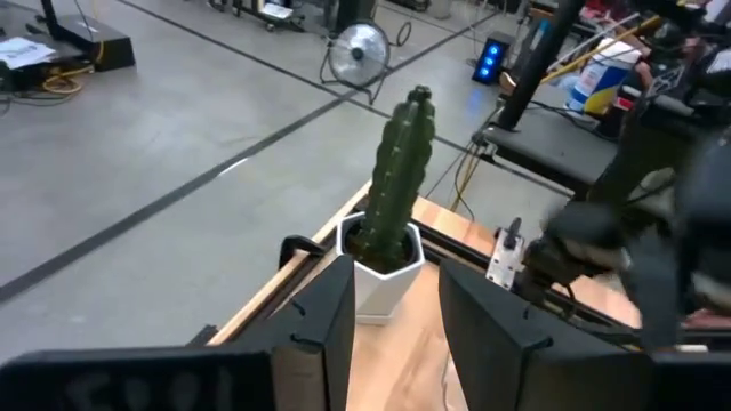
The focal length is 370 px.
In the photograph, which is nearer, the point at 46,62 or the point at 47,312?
the point at 47,312

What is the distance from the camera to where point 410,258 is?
21.61 inches

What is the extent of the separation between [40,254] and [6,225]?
0.245 meters

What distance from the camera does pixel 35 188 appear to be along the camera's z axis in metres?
1.750

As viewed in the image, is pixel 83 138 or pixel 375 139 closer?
pixel 83 138

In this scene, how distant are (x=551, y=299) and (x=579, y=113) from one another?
66.2 cm

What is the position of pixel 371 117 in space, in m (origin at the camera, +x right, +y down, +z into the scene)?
(0.025, -0.750, 3.026)

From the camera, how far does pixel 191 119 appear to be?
96.53 inches

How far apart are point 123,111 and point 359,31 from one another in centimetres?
180.9

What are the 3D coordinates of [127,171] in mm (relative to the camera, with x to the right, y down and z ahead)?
(-1294, -198, 1966)

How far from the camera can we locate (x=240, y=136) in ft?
7.973

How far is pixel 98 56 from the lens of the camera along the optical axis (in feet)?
8.418

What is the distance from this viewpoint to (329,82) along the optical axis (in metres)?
3.344

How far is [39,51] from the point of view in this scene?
7.737 feet

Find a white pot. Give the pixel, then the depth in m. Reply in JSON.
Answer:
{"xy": [375, 292], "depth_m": 0.532}

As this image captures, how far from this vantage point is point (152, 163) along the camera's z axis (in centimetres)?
205.4

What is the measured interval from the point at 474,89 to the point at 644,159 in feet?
12.089

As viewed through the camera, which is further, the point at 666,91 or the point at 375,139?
the point at 375,139
